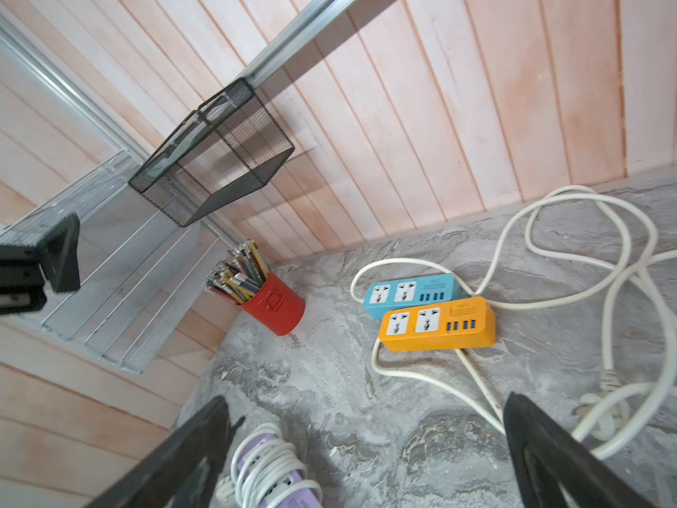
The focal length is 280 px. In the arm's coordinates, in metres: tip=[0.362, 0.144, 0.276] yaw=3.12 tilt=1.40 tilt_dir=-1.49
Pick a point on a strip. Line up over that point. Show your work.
Strip: pixel (267, 475)
Where the gripper would land: below the picture
Error right in the picture ≈ -0.276 m
Error up in the picture ≈ 0.071 m
Picture right, in the arm's axes = (cos(yaw), sin(yaw)) = (cos(3.12), sin(3.12)) = (-1.000, 0.022)
Picture up, in the arm's axes = (-sin(yaw), cos(yaw)) = (-0.022, -1.000)
Move = error right * picture right + error up * picture up = -0.276 * (-1.000, 0.022) + 0.071 * (-0.022, -1.000) = (0.274, -0.077) m
Target = tip + move = (0.362, 0.144) + (0.274, -0.077) = (0.636, 0.067) m
Length of the move = sqrt(0.274^2 + (-0.077)^2) = 0.285 m
Lined up before the move (within 0.02 m)? 0.285 >= 0.02, so no
